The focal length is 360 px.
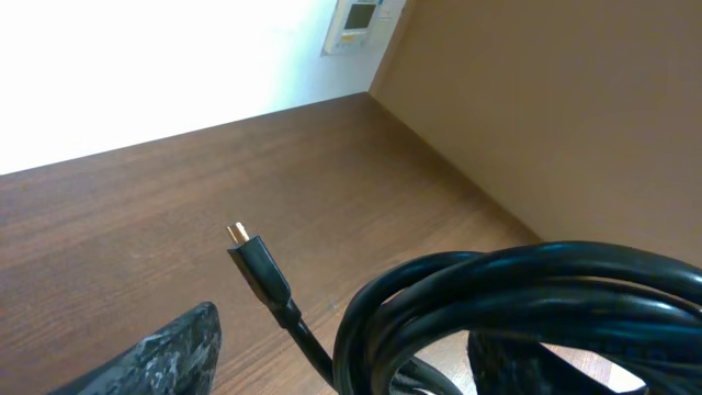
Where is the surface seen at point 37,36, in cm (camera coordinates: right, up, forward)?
(-35.7, 18.4, 40.1)

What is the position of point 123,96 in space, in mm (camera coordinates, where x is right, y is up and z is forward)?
(-335, 150, 518)

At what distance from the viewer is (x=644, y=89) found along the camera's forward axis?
0.627 meters

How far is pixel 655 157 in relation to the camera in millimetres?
648

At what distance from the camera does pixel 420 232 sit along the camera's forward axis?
0.695 metres

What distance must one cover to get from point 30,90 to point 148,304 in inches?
11.79

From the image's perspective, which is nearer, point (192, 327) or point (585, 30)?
point (192, 327)

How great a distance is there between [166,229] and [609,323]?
0.542m

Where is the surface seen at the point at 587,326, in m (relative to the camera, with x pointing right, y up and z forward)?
(0.046, -0.025, 0.069)

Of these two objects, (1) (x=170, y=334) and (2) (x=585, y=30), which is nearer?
(1) (x=170, y=334)

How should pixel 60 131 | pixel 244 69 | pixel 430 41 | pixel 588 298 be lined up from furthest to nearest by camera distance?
pixel 430 41 → pixel 244 69 → pixel 60 131 → pixel 588 298

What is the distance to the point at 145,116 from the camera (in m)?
0.568

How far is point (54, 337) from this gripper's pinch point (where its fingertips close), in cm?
43.9

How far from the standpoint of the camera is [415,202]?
749mm

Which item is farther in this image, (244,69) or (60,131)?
(244,69)

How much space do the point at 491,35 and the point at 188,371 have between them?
85.1 centimetres

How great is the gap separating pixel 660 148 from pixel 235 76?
78.2 centimetres

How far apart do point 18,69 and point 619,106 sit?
3.021ft

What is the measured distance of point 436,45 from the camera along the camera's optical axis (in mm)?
846

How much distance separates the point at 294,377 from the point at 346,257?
0.206m

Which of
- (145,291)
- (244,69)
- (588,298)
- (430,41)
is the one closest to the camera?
(588,298)

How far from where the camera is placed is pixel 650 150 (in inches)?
25.54

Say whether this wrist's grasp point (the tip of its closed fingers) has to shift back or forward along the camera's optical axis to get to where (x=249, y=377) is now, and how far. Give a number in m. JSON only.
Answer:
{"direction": "forward", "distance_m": 0.322}

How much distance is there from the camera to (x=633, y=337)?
0.066 metres

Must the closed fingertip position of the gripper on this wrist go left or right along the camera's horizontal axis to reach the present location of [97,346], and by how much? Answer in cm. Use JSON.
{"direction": "left", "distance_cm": 27.7}

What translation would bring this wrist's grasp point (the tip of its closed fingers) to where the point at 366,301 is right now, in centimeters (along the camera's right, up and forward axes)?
(0.5, 0.5, 0.5)

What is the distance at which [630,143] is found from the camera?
665 millimetres
